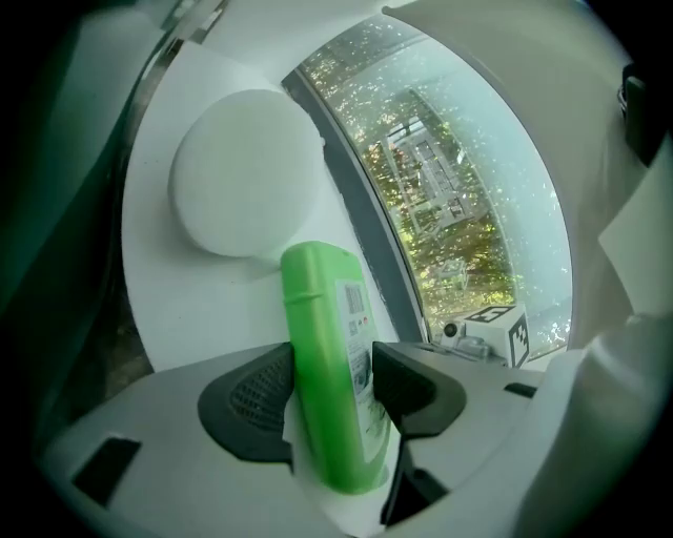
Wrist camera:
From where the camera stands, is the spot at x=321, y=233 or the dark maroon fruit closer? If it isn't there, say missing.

missing

